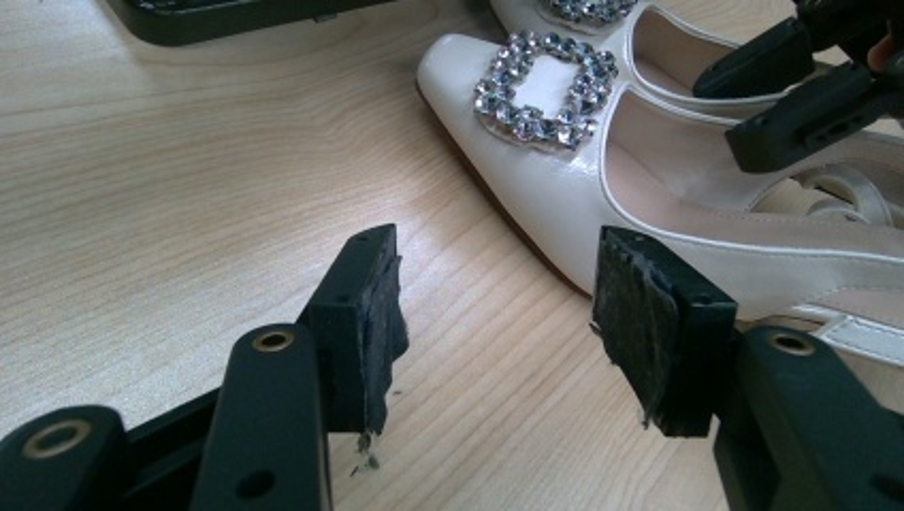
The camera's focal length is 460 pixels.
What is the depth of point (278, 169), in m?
0.15
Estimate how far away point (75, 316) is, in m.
0.12
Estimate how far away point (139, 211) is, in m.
0.13
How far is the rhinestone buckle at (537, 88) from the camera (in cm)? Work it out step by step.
Real span ~ 3.9 cm
Endpoints: (488, 71), (599, 110)
Apparent span = sqrt((599 - 488)**2 + (110 - 71)**2) = 118 px
Distance = focal length * real span / apparent span = 460 * 3.9 / 118 = 15.2 cm
